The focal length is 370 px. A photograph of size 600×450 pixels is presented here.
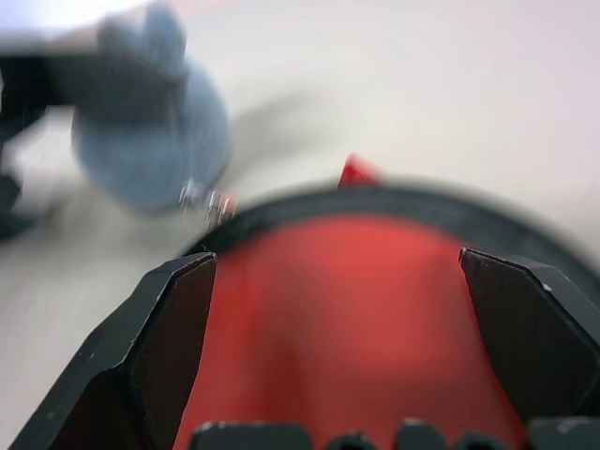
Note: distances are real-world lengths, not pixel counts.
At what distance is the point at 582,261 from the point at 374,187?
0.241ft

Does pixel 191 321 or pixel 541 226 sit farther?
pixel 541 226

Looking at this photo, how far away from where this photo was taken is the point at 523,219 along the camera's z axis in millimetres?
132

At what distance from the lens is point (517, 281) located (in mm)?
77

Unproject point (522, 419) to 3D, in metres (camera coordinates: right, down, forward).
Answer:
(0.047, 0.040, 0.076)

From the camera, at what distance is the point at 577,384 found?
62 mm

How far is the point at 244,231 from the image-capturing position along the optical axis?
0.155 m

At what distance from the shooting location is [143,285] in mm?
73

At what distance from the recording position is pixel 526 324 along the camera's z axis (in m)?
0.074

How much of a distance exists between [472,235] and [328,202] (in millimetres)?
56

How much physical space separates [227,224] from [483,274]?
10.2 cm

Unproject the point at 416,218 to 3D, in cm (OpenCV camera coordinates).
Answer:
(4.5, -0.2, 13.6)

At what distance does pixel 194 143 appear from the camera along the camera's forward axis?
0.562 ft

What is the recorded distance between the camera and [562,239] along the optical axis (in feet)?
0.405

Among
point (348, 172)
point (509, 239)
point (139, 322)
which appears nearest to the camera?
point (139, 322)

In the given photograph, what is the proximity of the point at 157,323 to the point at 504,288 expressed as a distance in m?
0.074

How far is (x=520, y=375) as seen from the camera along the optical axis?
7.6 centimetres

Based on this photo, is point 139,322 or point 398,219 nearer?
point 139,322

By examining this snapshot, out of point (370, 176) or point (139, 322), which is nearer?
point (139, 322)

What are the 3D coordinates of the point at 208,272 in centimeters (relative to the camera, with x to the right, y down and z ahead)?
(-2.3, 1.3, 9.8)

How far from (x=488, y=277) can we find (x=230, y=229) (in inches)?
3.98

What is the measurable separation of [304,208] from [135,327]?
3.94 inches

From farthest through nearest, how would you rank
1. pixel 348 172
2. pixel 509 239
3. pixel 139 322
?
pixel 348 172
pixel 509 239
pixel 139 322
